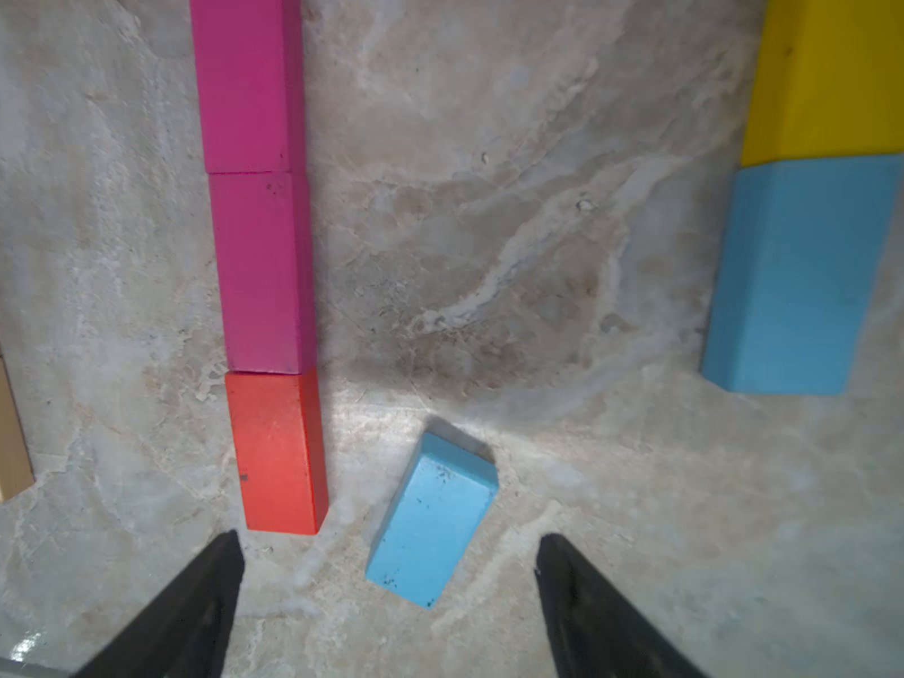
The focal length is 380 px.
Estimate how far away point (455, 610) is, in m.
0.160
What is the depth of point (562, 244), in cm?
12.1
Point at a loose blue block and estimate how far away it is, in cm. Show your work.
Position in the image: (429, 516)
Opposite edges: (393, 592), (472, 437)
Size in pixels = sqrt((472 - 393)**2 + (592 - 437)**2) = 174 px
Real size ~ 6.3 cm
Distance from the camera = focal length * real size / size in pixels = 380 * 6.3 / 174 = 13.8 cm
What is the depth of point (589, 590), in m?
0.071
